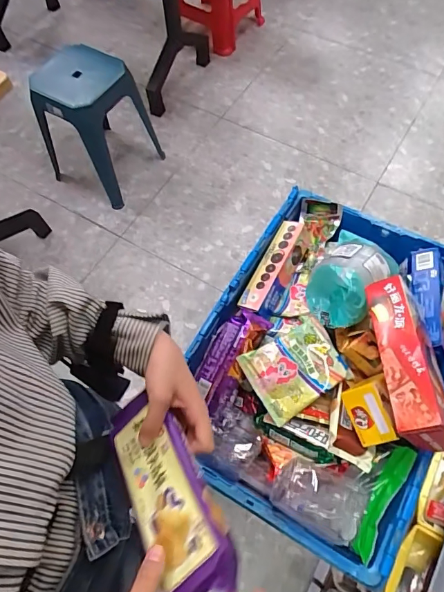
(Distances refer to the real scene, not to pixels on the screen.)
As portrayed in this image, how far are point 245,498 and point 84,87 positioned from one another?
1367 mm

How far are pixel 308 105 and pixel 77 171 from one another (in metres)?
1.077

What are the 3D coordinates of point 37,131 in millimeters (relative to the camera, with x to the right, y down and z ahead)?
(-807, -720, 1835)

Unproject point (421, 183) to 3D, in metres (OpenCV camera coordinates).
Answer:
(0.803, -0.452, 1.692)

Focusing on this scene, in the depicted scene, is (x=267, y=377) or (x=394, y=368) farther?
(x=267, y=377)

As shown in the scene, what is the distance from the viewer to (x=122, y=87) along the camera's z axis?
142.7 centimetres

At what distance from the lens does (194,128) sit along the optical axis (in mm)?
1891

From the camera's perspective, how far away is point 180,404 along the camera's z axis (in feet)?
1.505

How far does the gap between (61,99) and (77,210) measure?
44.5 centimetres

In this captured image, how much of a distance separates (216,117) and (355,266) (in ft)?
4.670

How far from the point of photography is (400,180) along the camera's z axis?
67.56 inches

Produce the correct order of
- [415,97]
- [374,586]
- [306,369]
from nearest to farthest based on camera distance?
[374,586], [306,369], [415,97]

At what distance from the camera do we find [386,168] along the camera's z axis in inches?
68.15

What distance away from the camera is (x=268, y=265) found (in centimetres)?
79.7

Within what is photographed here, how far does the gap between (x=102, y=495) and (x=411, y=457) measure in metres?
0.446

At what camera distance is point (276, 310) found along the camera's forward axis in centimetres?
81.4

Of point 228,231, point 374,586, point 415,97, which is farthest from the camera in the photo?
point 415,97

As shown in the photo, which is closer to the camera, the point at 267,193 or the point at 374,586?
the point at 374,586

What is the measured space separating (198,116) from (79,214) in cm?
70.4

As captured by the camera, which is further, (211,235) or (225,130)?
(225,130)

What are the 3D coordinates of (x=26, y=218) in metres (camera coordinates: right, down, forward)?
(-0.758, -0.302, 1.631)

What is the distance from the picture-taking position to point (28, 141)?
184.6cm

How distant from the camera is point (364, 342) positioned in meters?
0.714
